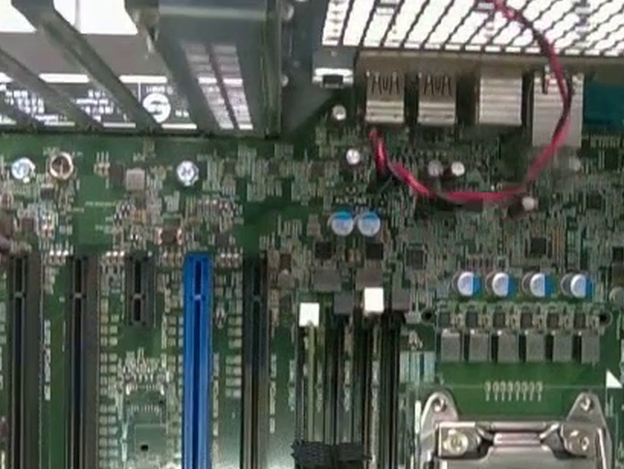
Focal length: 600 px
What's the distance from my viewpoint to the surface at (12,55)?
0.140 m.
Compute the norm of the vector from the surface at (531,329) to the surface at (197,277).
0.124 m.
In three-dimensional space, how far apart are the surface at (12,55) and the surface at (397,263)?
0.139 m.
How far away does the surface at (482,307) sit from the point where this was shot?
0.221 m.
